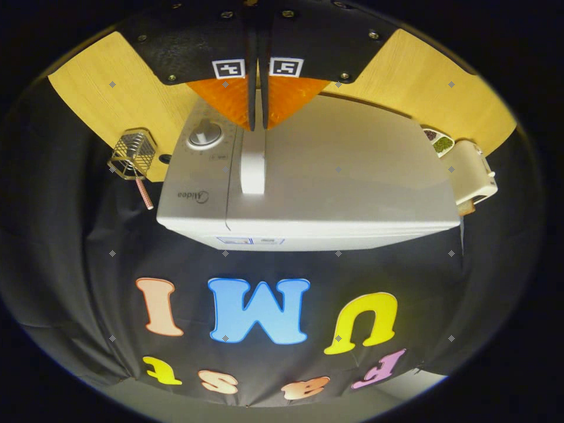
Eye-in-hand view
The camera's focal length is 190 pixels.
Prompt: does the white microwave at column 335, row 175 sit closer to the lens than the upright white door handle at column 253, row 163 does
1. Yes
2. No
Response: 2. No

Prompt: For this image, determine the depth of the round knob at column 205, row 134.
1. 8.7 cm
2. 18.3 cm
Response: 2. 18.3 cm

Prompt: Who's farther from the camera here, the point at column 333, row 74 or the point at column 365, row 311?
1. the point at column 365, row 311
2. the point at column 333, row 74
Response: 1. the point at column 365, row 311

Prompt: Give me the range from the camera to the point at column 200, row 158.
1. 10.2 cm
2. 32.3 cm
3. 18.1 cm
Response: 3. 18.1 cm

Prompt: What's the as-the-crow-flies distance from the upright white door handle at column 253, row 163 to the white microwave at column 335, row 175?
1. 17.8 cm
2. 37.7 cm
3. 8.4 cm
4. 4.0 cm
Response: 3. 8.4 cm

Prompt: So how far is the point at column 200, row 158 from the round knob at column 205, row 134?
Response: 3.3 cm.

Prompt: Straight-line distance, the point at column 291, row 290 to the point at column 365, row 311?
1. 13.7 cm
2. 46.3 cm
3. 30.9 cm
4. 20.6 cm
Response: 3. 30.9 cm

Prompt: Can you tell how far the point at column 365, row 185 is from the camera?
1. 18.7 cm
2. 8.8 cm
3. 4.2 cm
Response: 1. 18.7 cm

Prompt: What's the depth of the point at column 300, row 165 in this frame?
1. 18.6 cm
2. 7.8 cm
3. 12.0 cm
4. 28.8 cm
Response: 1. 18.6 cm

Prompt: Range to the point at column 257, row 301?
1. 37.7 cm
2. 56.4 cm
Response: 2. 56.4 cm

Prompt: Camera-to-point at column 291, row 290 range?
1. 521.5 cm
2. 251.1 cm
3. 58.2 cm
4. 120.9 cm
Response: 3. 58.2 cm

